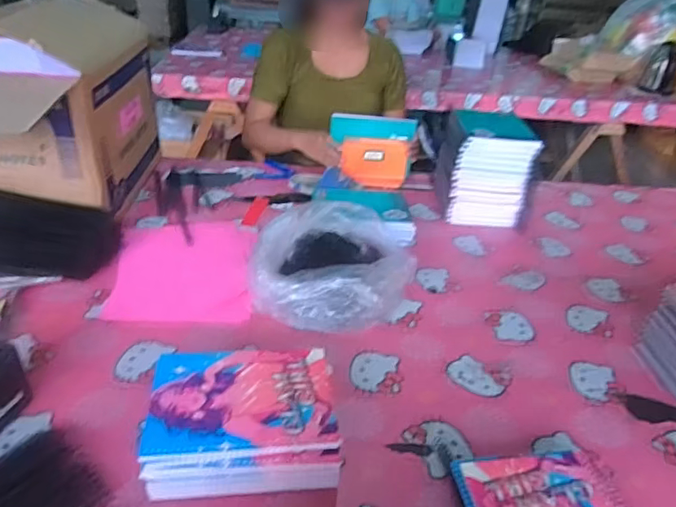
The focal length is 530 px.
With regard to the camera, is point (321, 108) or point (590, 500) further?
point (321, 108)

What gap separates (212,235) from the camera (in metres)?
1.034

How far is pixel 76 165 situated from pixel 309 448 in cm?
67.1

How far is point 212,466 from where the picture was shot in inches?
20.93

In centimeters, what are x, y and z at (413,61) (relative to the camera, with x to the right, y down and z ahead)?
(38.2, -97.1, 267.0)

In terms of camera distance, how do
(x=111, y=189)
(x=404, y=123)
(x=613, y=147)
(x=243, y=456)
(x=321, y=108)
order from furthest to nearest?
1. (x=613, y=147)
2. (x=321, y=108)
3. (x=404, y=123)
4. (x=111, y=189)
5. (x=243, y=456)

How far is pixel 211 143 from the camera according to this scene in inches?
102.69

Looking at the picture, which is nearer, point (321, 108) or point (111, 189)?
point (111, 189)

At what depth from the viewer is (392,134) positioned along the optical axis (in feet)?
4.183

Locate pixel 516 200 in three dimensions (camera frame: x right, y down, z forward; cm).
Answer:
(38.9, -11.6, 114.7)

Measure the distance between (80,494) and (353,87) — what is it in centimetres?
120.3

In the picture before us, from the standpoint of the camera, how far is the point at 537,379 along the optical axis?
0.757 metres

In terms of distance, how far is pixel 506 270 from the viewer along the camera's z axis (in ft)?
3.347

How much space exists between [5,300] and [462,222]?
86.2 cm

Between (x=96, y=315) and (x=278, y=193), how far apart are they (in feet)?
1.748

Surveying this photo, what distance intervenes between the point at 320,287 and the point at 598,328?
472 mm

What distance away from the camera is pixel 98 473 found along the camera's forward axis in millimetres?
573

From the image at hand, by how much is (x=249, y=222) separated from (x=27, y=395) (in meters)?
0.542

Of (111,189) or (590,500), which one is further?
(111,189)

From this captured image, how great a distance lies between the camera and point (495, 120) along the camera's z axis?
1.127m

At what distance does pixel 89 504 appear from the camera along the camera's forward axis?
544 millimetres

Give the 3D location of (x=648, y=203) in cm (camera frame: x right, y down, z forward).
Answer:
(79.6, -12.8, 135.1)

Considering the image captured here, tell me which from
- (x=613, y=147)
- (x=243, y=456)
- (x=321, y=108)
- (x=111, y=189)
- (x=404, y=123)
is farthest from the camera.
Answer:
(x=613, y=147)
